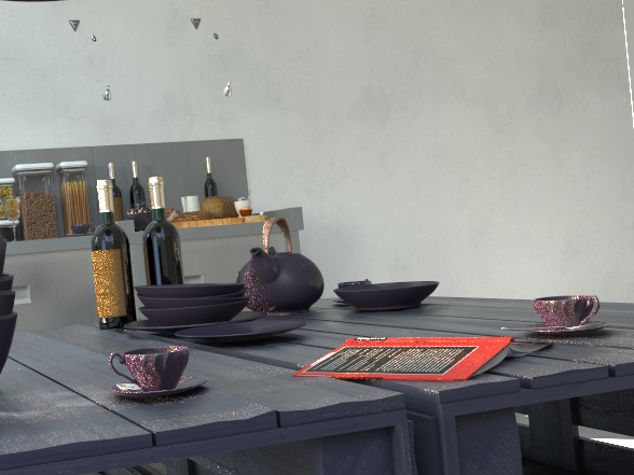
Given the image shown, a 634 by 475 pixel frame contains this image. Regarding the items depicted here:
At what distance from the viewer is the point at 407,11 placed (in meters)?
5.13

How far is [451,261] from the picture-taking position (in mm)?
5183

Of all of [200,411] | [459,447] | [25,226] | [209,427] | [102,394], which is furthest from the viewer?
[25,226]

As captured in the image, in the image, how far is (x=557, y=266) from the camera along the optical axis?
18.0ft

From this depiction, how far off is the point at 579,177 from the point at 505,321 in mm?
4072

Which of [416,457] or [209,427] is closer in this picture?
[209,427]

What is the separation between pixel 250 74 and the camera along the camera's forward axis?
4.70 metres

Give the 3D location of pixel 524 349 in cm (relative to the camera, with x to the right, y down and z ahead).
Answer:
(26, 14, 126)

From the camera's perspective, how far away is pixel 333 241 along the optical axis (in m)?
4.87

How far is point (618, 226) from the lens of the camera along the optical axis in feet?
18.7

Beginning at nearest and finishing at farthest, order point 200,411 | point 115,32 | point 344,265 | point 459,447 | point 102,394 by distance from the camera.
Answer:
1. point 200,411
2. point 459,447
3. point 102,394
4. point 115,32
5. point 344,265

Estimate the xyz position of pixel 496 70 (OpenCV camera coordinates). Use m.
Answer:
(0.95, -0.90, 5.37)

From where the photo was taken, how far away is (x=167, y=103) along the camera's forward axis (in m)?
4.49

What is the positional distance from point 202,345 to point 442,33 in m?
3.87

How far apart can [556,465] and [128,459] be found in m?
1.36

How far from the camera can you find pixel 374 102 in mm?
5014

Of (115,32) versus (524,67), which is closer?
(115,32)

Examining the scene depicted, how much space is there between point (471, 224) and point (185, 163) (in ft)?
5.36

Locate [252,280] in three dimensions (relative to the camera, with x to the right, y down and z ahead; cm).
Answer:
(-15, 10, 218)

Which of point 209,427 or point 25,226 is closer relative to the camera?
point 209,427

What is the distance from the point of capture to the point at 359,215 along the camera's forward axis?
494 centimetres

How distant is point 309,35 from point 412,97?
651mm

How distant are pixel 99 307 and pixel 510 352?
3.79 feet
